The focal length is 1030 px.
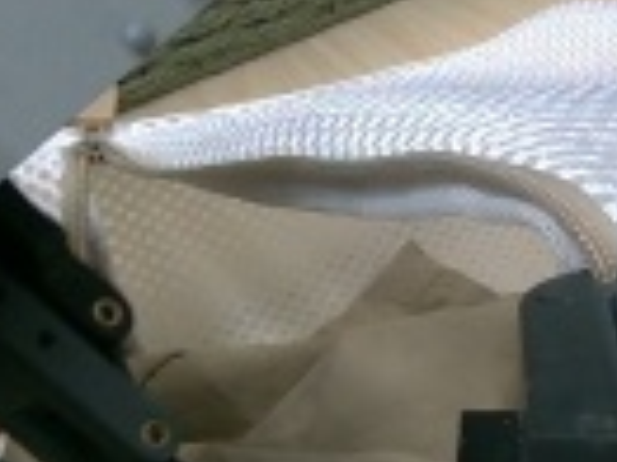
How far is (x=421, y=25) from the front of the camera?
1.257 feet

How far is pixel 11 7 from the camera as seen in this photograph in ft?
0.37

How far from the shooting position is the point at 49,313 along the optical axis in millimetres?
167

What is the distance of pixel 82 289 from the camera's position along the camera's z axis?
0.18m

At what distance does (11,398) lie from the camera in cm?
16.0

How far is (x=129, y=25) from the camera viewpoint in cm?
12.5

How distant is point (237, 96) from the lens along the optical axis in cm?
36.7

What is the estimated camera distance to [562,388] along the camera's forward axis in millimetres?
84
